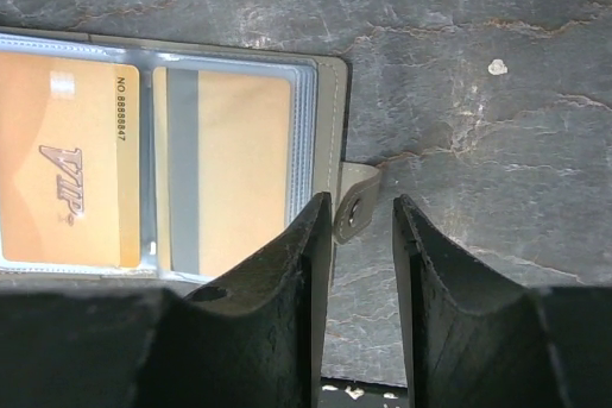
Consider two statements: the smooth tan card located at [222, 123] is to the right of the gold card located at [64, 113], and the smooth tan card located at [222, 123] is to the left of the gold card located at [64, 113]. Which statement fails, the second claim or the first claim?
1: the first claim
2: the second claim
2
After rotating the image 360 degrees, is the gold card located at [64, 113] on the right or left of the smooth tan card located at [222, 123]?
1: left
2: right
1
